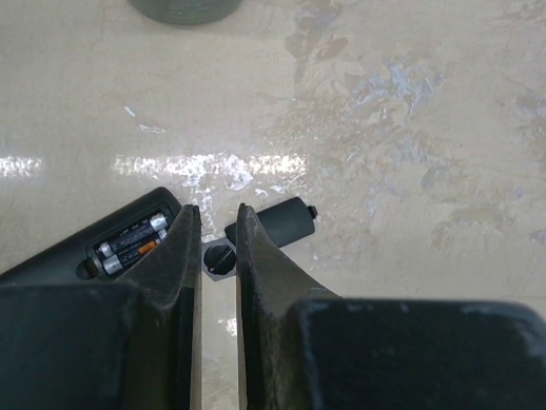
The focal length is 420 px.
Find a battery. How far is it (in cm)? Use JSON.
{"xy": [112, 248], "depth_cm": 24.8}
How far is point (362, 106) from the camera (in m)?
0.304
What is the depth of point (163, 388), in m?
0.063
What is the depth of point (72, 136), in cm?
27.1
